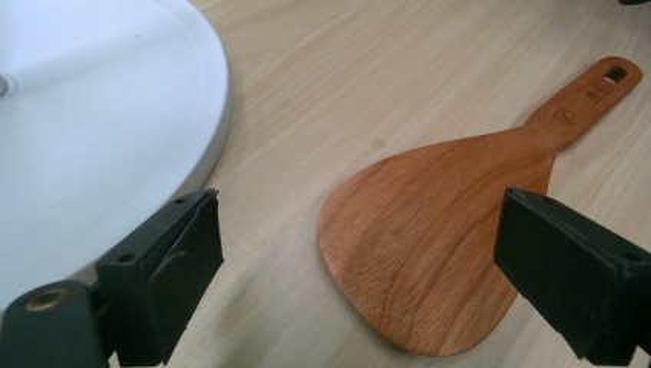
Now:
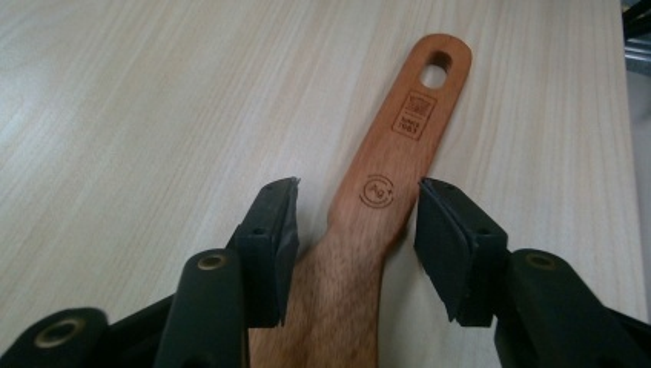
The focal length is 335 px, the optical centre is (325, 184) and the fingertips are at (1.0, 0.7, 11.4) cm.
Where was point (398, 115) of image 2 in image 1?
[584, 87]
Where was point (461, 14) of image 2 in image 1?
[637, 54]
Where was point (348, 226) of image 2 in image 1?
[539, 126]
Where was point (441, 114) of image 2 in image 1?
[614, 96]
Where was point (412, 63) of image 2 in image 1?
[598, 67]
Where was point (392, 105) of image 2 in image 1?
[581, 81]
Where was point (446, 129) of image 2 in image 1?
[615, 104]
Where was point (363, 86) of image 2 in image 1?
[556, 72]
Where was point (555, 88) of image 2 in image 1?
out of view
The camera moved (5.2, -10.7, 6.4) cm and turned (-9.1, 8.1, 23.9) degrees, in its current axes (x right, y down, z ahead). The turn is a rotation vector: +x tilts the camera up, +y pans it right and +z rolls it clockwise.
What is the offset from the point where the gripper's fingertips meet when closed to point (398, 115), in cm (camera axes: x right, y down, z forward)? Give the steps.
Same point in image 1: (584, 87)
Lens distortion: small
With the camera's turn undone = (584, 87) rotated by (9.1, -8.1, -23.9) degrees = (464, -51)
Disparity in y = -51 − 115 = -166 px
Pixels from centre = -51 − 184 = -235 px
Depth = (focal length × move down − pixels from centre × move ahead) / disparity = (335 × (-10.7) − (-235) × 6.4) / (-166) = (-3584.5 − (-1504)) / (-166) = -2080.5 / (-166) = 12.5 cm
Right of the camera = (x − centre x) × depth / focal length = (398 − 325) × 12.5 / 335 = 2.7 cm
Down from the camera = (y − centre y) × depth / focal length = (115 − 184) × 12.5 / 335 = -2.6 cm
Offset = (right, down, depth) − fingertips = (2.7, -2.6, 12.5) − (1.0, 0.7, 11.4) = (1.7, -3.3, 1.1) cm
Between the fingers? no
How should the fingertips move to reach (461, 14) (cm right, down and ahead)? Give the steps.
Same point in image 1: (637, 54)
Lens distortion: small
With the camera's turn undone = (637, 54) rotated by (9.1, -8.1, -23.9) degrees = (499, -103)
Disparity in y = -103 − 14 = -117 px
Pixels from centre = -103 − 184 = -287 px
Depth = (focal length × move down − pixels from centre × move ahead) / disparity = (335 × (-10.7) − (-287) × 6.4) / (-117) = (-3584.5 − (-1836.8)) / (-117) = -1747.7 / (-117) = 14.9 cm
Right of the camera = (x − centre x) × depth / focal length = (461 − 325) × 14.9 / 335 = 6.0 cm
Down from the camera = (y − centre y) × depth / focal length = (14 − 184) × 14.9 / 335 = -7.6 cm
Offset = (right, down, depth) − fingertips = (6.0, -7.6, 14.9) − (1.0, 0.7, 11.4) = (5.0, -8.3, 3.5) cm
Between the fingers? no
